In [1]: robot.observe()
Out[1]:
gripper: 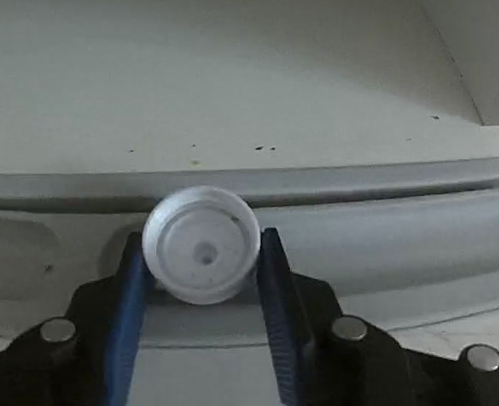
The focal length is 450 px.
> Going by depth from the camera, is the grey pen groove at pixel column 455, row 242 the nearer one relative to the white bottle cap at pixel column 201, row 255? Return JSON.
{"estimate": false}
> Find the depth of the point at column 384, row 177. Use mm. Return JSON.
{"estimate_mm": 159}
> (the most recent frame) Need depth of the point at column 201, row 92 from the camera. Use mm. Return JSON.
{"estimate_mm": 173}
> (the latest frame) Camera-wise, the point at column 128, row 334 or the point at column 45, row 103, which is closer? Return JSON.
{"estimate": "point at column 128, row 334"}
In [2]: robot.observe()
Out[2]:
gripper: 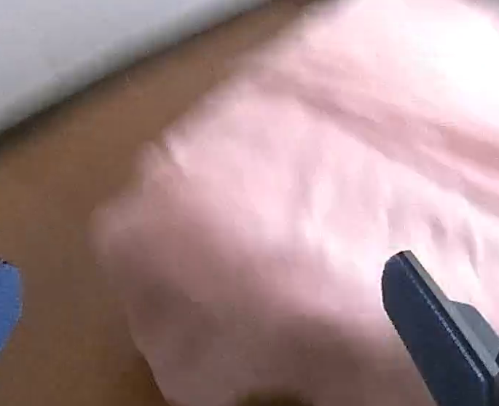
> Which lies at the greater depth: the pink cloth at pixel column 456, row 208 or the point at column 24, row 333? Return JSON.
{"estimate": "point at column 24, row 333"}
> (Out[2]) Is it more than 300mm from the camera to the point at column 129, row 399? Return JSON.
{"estimate": true}
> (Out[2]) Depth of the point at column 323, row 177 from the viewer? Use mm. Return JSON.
{"estimate_mm": 539}
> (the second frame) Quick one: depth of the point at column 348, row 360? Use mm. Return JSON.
{"estimate_mm": 382}
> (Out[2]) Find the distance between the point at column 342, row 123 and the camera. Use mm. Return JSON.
{"estimate_mm": 645}
